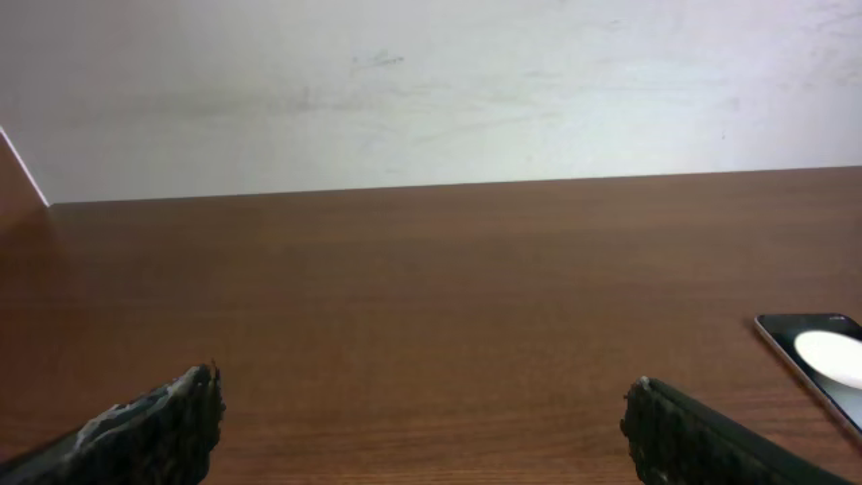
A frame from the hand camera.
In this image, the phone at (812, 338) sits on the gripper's right.
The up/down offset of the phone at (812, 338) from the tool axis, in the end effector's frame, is 0.135 m down.
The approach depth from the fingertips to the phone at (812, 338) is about 0.190 m.
